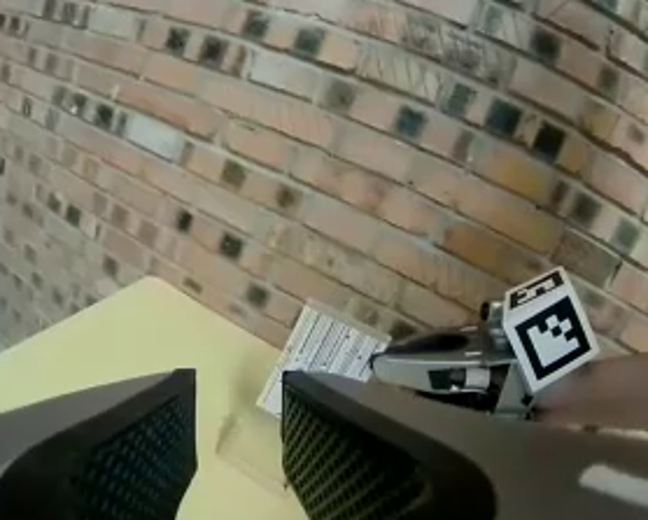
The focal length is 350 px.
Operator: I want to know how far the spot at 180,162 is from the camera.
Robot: Roughly 55.8 centimeters.
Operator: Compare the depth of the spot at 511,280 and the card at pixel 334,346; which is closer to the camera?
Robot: Should be the card at pixel 334,346.
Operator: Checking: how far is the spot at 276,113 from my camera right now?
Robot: The spot at 276,113 sits about 51.1 centimeters away.
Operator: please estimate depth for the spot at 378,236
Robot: Somewhere near 55.2 centimeters.
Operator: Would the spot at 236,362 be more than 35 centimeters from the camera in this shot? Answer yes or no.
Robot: yes
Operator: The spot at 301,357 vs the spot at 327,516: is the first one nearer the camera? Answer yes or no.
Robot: no
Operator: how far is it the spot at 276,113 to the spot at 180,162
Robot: Straight line: 19.4 centimeters.
